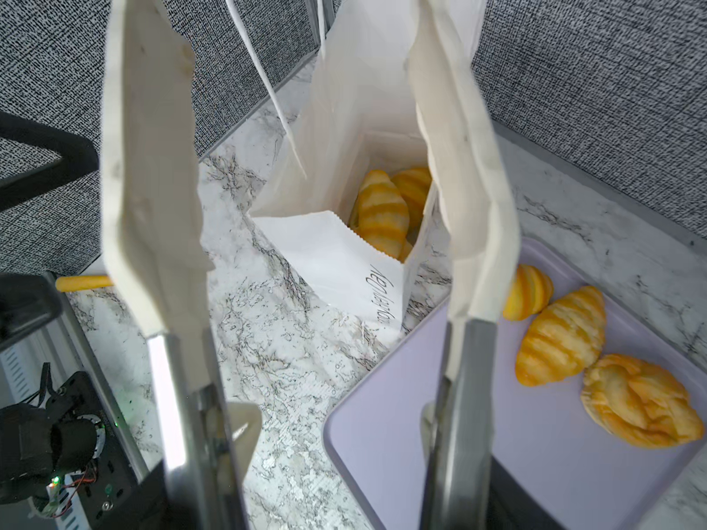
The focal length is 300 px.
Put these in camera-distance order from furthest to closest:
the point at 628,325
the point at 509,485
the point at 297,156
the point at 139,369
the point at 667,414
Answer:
the point at 139,369
the point at 628,325
the point at 667,414
the point at 297,156
the point at 509,485

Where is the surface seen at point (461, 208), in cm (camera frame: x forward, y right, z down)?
(7.6, 2.7, -1.3)

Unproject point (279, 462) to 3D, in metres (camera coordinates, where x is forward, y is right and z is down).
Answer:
(0.386, -0.098, 0.240)

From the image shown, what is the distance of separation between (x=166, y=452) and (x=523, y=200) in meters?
0.503

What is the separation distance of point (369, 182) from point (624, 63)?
319 mm

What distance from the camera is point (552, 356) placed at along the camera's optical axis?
1.156 feet

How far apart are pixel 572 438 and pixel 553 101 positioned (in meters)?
0.412

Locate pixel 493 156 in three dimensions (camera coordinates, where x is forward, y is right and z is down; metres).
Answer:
(0.068, 0.031, -0.023)

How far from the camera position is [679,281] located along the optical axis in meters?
0.398

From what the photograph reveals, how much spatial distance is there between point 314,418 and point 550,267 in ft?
1.201

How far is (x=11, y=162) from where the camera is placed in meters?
0.401

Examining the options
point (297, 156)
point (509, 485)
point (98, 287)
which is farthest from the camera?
point (98, 287)

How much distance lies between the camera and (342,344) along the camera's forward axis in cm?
42.1

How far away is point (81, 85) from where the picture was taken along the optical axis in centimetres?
41.0

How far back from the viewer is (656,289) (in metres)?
0.398

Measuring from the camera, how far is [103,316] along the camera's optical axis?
0.482 meters

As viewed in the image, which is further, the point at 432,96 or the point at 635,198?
the point at 635,198

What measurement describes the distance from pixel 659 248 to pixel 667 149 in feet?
0.378

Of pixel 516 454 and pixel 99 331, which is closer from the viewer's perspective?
pixel 516 454

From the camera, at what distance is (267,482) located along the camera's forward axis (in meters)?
0.381

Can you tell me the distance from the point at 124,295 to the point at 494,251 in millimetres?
80

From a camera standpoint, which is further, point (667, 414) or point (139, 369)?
point (139, 369)

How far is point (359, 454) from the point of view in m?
0.377
